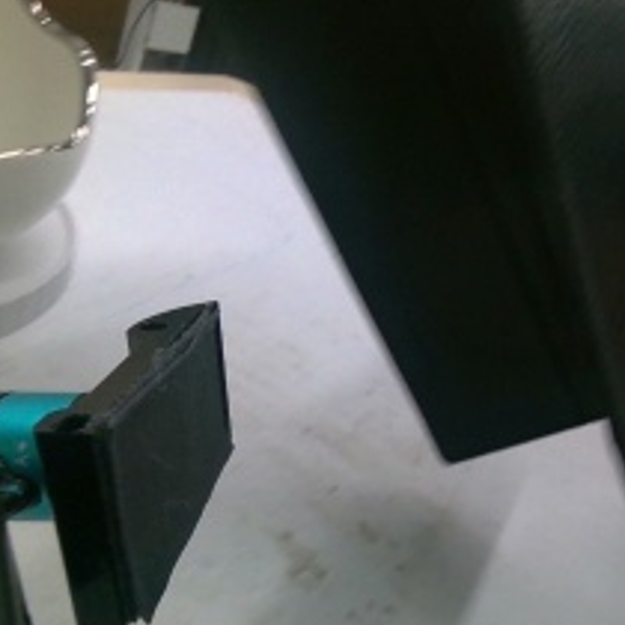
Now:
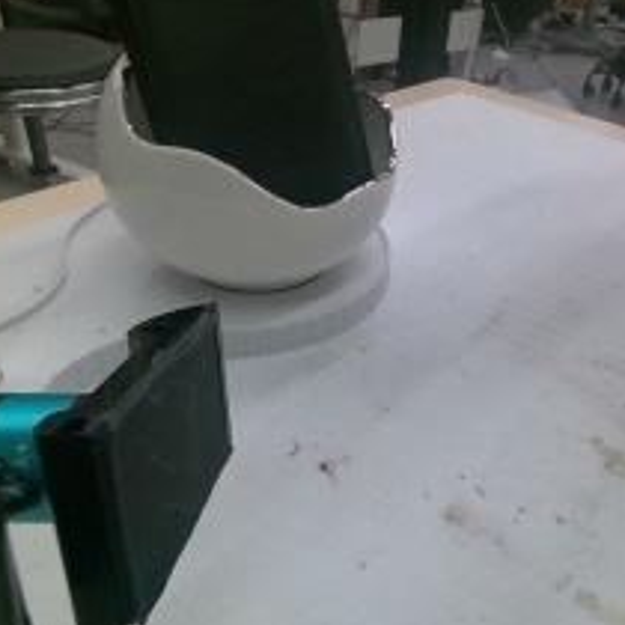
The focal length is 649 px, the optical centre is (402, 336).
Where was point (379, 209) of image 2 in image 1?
[51, 189]
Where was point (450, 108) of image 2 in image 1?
[217, 106]
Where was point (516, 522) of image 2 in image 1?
out of view
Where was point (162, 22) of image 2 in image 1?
out of view
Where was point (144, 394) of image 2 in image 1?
on the gripper
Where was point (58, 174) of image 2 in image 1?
out of view
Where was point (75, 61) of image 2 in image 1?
out of view
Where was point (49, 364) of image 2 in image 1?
out of view
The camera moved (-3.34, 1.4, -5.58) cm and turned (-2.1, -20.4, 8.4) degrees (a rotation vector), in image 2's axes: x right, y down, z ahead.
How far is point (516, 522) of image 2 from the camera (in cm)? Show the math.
Same point in image 1: out of view, so can't triangulate
Depth ≈ 23.2 cm
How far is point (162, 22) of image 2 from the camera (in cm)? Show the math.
Same point in image 1: out of view, so can't triangulate
Depth ≈ 25.3 cm
